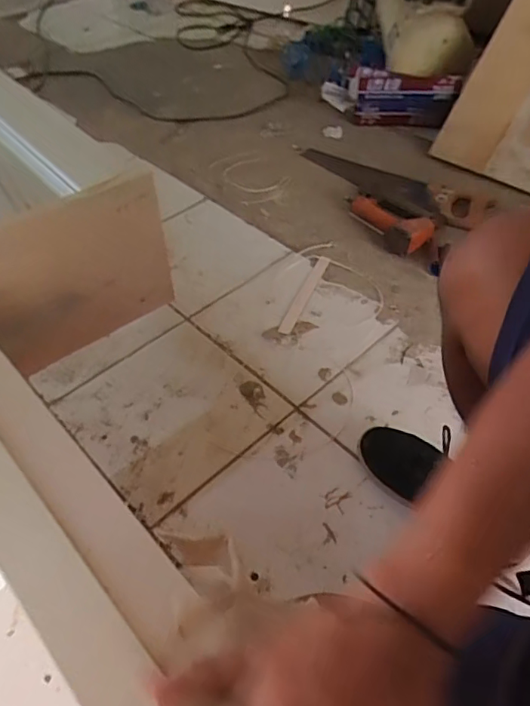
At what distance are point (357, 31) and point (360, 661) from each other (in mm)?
2158

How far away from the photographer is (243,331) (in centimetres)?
100.8

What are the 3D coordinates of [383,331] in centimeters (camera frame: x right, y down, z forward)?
(22.4, -4.0, 98.8)

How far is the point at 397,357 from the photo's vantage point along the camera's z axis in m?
0.951

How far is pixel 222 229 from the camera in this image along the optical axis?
1.222m

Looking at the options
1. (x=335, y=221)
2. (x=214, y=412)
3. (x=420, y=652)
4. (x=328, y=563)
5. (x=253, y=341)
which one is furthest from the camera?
(x=335, y=221)

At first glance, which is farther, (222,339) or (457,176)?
(457,176)

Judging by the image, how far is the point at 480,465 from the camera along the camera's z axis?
285 millimetres

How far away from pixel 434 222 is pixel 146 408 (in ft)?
2.440

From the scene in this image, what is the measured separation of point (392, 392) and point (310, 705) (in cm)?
69.7

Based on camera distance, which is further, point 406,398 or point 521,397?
point 406,398

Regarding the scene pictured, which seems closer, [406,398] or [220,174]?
[406,398]

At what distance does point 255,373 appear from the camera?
3.064 feet

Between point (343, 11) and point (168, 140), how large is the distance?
0.985 meters

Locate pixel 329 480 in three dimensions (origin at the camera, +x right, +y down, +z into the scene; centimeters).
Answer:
(9.8, 19.4, 79.5)

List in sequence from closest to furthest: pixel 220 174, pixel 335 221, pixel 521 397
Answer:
pixel 521 397, pixel 335 221, pixel 220 174

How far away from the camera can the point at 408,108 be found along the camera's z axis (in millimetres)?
1460

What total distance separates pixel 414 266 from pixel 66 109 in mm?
1306

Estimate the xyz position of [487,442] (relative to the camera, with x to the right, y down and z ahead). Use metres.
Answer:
(0.124, 0.050, 0.292)

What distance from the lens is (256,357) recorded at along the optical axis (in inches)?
37.61

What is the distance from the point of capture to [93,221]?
0.605 metres

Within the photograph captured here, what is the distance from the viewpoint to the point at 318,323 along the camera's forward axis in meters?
1.016

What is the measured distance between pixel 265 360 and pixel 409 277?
0.368m
